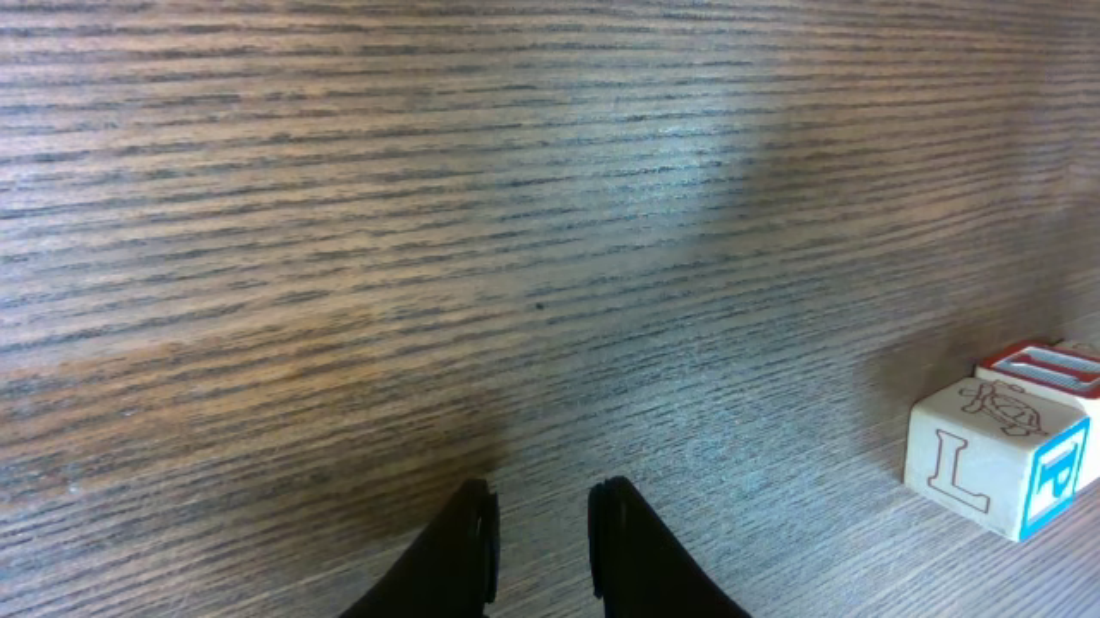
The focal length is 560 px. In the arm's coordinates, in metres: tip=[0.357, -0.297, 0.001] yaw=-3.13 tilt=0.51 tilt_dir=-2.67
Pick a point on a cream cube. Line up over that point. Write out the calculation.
Cream cube: pixel (994, 455)
Where the gripper would land: (516, 473)
Gap right in the image ≈ 0.127 m
Gap up in the image ≈ -0.014 m, after correcting for the viewing angle (in raw pixels, the point is above the landing spot)
Image right, in the arm's axes = (cos(yaw), sin(yaw)) = (cos(-3.13), sin(-3.13)) = (-1.000, -0.012)
Image up, in the arm's axes = (-sin(yaw), cos(yaw)) = (0.012, -1.000)
Move = gap right × image right + gap up × image up = 0.127 × (-1.000, -0.012) + (-0.014) × (0.012, -1.000) = (-0.127, 0.012) m
Target = tip + move = (0.357, -0.297) + (-0.127, 0.012) = (0.230, -0.285) m
Length of the move = √((-0.127)² + 0.012²) = 0.128 m
Already lined up (within 0.02 m)? 0.128 ≥ 0.02, so no
